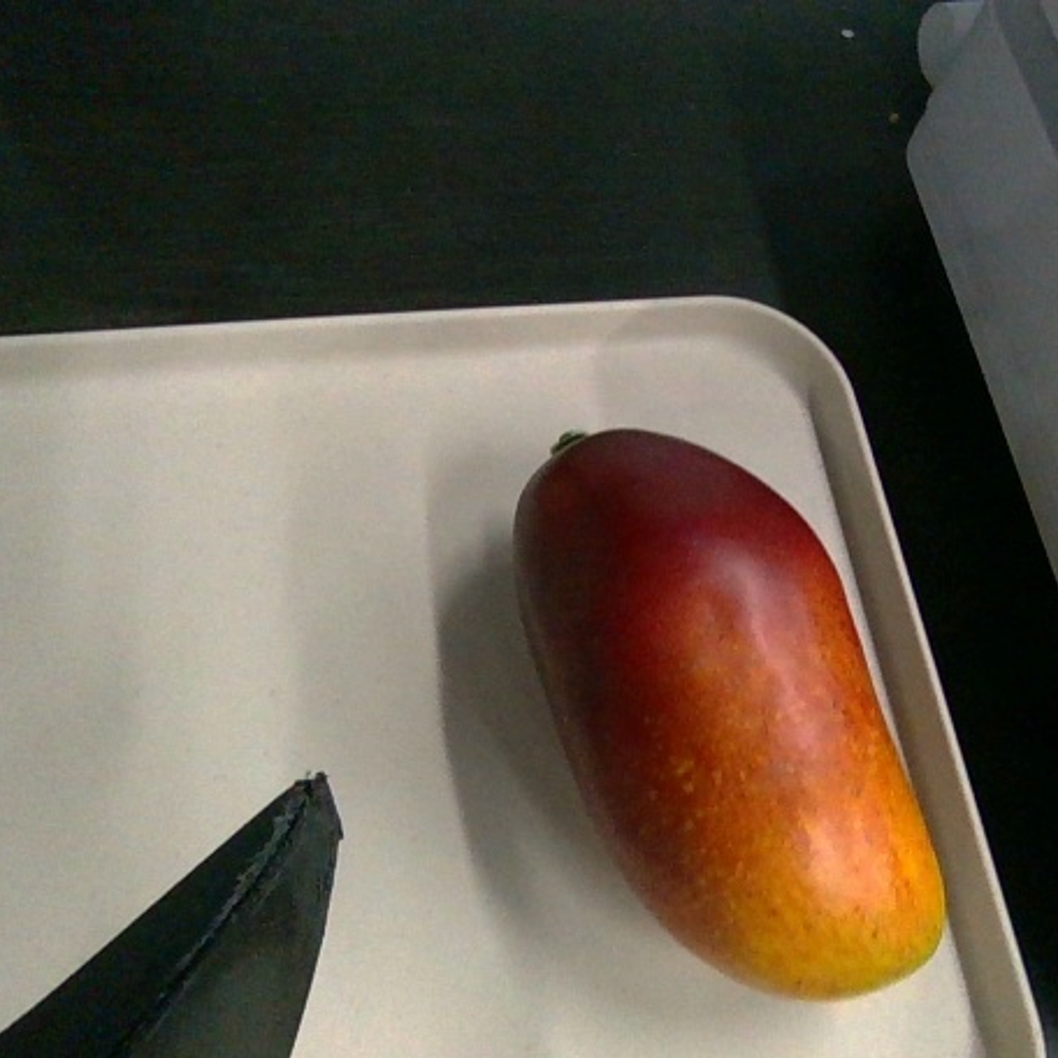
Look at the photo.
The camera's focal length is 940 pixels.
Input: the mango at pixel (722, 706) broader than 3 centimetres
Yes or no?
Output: Yes
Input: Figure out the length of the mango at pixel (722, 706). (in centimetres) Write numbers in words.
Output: Eleven centimetres
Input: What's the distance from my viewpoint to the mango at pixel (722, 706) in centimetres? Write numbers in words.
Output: Fifteen centimetres
